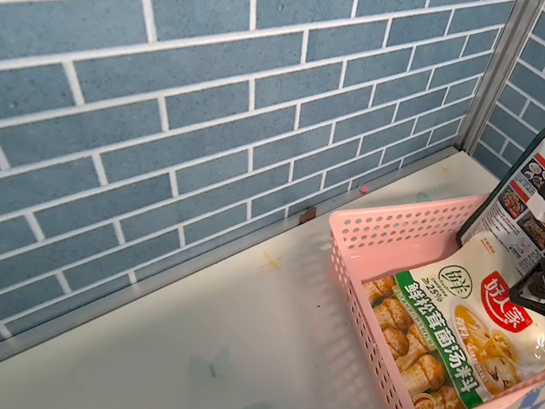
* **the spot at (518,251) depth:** 43.6 centimetres.
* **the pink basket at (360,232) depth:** 49.9 centimetres.
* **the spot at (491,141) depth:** 71.1 centimetres.
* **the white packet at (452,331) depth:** 45.9 centimetres.
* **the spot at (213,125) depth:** 43.1 centimetres.
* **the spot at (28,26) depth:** 30.3 centimetres.
